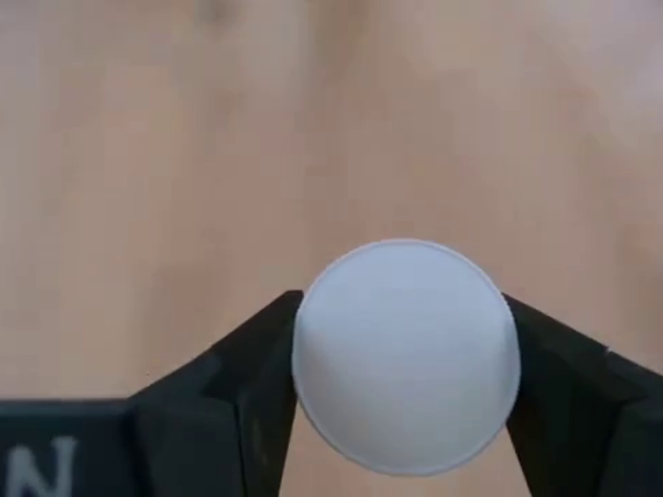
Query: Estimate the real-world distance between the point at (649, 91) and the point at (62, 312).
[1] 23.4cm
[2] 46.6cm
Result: [2] 46.6cm
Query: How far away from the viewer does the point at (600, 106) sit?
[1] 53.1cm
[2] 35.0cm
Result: [2] 35.0cm
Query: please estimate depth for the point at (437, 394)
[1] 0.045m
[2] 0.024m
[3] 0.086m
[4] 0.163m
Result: [3] 0.086m
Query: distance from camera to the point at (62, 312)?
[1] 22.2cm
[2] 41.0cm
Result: [1] 22.2cm
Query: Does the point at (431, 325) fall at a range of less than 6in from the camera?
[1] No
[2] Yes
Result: [2] Yes
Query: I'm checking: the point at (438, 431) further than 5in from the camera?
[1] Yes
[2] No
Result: [2] No
